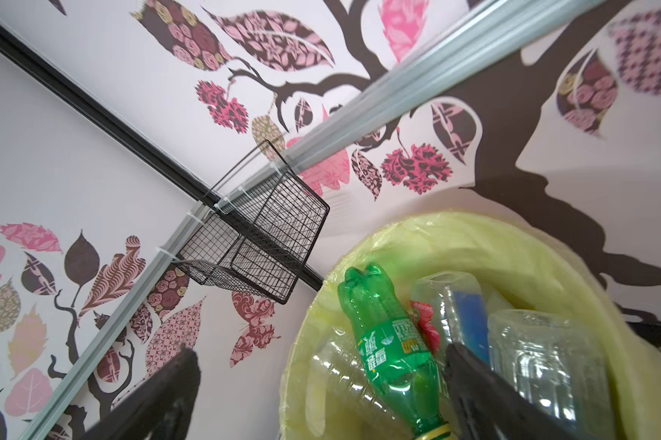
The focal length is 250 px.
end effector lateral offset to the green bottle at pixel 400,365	Right 7.0 centimetres.
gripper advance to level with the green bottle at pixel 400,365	7.6 centimetres.
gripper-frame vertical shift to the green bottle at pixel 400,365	Down 11.7 centimetres.
